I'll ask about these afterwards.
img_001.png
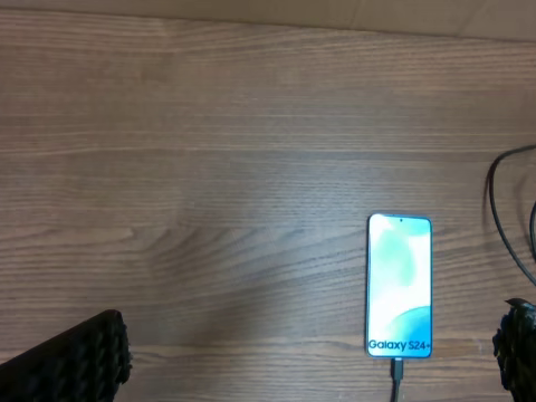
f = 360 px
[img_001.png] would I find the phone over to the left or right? right
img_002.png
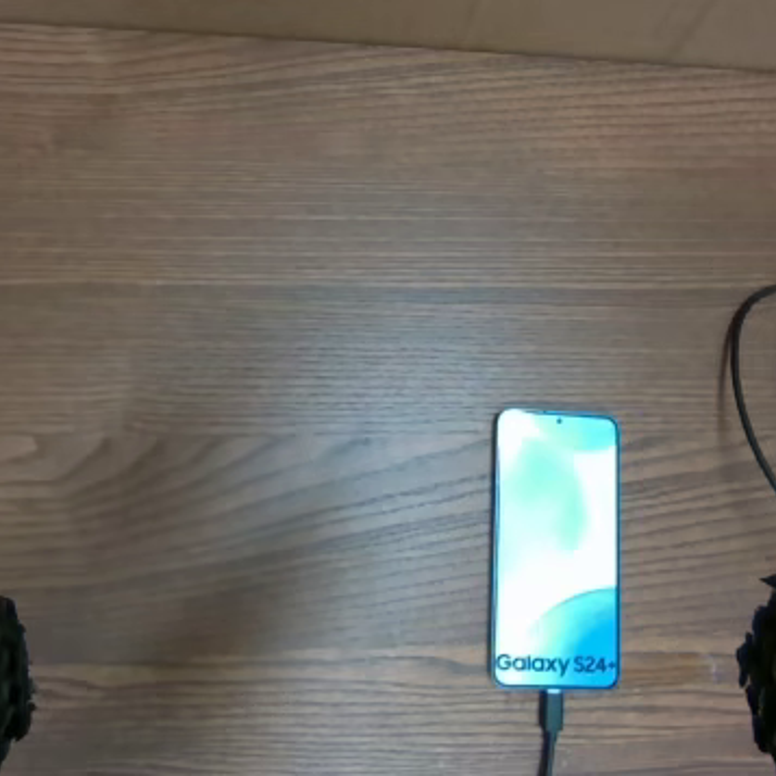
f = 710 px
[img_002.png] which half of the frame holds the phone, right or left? right
